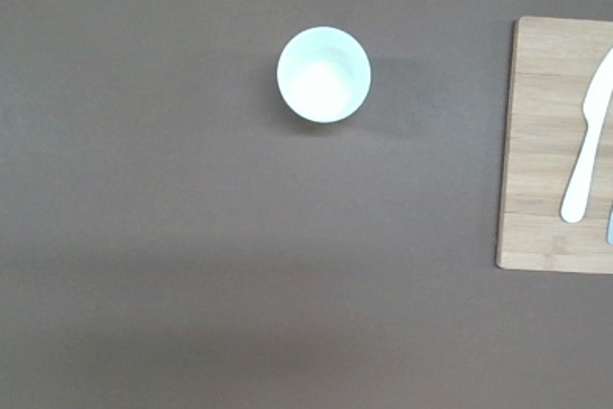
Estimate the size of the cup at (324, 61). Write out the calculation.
Physical size: about 7.6 cm
Opposite edges: (324, 27), (324, 122)
Apparent size = 122 - 27 = 95 px
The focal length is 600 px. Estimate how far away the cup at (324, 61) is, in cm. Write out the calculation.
Depth = focal length * physical size / apparent size = 600 * 7.6 / 95 = 48.0 cm
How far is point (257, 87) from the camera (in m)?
0.572
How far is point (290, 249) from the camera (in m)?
0.593
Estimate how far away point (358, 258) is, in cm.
59.7
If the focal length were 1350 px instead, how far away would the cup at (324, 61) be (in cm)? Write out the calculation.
Depth = focal length * physical size / apparent size = 1350 * 7.6 / 95 = 108.0 cm
